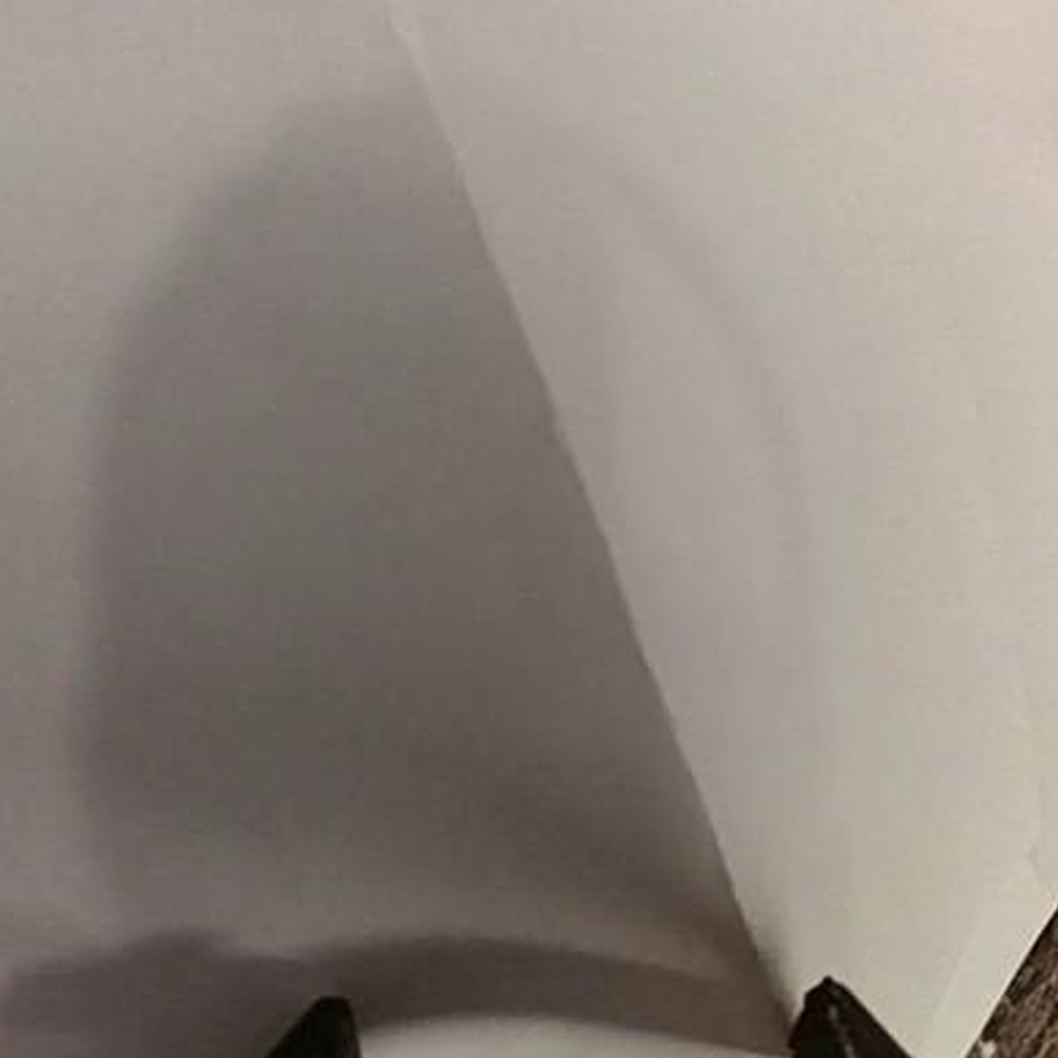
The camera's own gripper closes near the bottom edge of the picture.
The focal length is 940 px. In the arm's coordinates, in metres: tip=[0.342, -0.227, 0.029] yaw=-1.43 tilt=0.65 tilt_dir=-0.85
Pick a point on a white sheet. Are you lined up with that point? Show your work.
White sheet: at (179, 657)
Spot straight below the gripper: (514, 979)
Gap right in the picture: about -0.035 m
Gap up in the picture: about 0.044 m
Picture right, in the arm's axes = (cos(yaw), sin(yaw)) = (cos(-1.43), sin(-1.43)) = (0.140, -0.990)
Picture up, in the arm's axes = (-sin(yaw), cos(yaw)) = (0.990, 0.140)
Move = gap right * picture right + gap up * picture up = -0.035 * (0.140, -0.990) + 0.044 * (0.990, 0.140) = (0.039, 0.041) m
Target = tip + move = (0.342, -0.227) + (0.039, 0.041) = (0.381, -0.186) m
Length of the move = sqrt(0.039^2 + 0.041^2) = 0.057 m
Lined up (within 0.02 m)? 0.057 >= 0.02, so no
